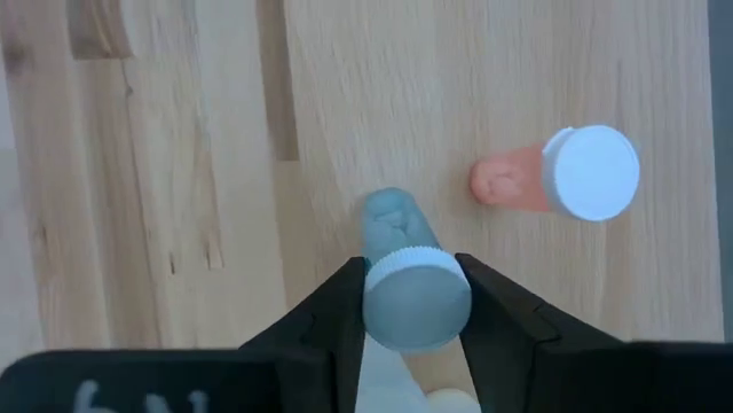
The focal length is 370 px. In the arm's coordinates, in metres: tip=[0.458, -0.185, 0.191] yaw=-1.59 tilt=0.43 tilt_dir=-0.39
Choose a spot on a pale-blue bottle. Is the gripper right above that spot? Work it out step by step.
Pale-blue bottle: pixel (399, 270)
Spot straight below the gripper: (407, 272)
Gap right in the picture: about -0.009 m
Gap up in the picture: about 0.004 m
Picture right, in the arm's axes = (cos(yaw), sin(yaw)) = (cos(-1.59), sin(-1.59)) = (-0.019, -1.000)
Picture up, in the arm's axes = (-sin(yaw), cos(yaw)) = (1.000, -0.019)
Move = gap right * picture right + gap up * picture up = -0.009 * (-0.019, -1.000) + 0.004 * (1.000, -0.019) = (0.004, 0.009) m
Goal = tip + move = (0.458, -0.185) + (0.004, 0.009) = (0.462, -0.176) m
Length of the move = sqrt(0.004^2 + 0.009^2) = 0.010 m
Lined up (within 0.02 m)? 0.010 < 0.02, so yes
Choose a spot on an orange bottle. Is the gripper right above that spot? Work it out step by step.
Orange bottle: pixel (554, 178)
Spot straight below the gripper: (407, 272)
Gap right in the picture: about 0.035 m
Gap up in the picture: about 0.027 m
Picture right, in the arm's axes = (cos(yaw), sin(yaw)) = (cos(-1.59), sin(-1.59)) = (-0.019, -1.000)
Picture up, in the arm's axes = (-sin(yaw), cos(yaw)) = (1.000, -0.019)
Move = gap right * picture right + gap up * picture up = 0.035 * (-0.019, -1.000) + 0.027 * (1.000, -0.019) = (0.026, -0.036) m
Goal = tip + move = (0.458, -0.185) + (0.026, -0.036) = (0.484, -0.221) m
Length of the move = sqrt(0.026^2 + (-0.036)^2) = 0.044 m
Lined up (within 0.02 m)? 0.044 >= 0.02, so no
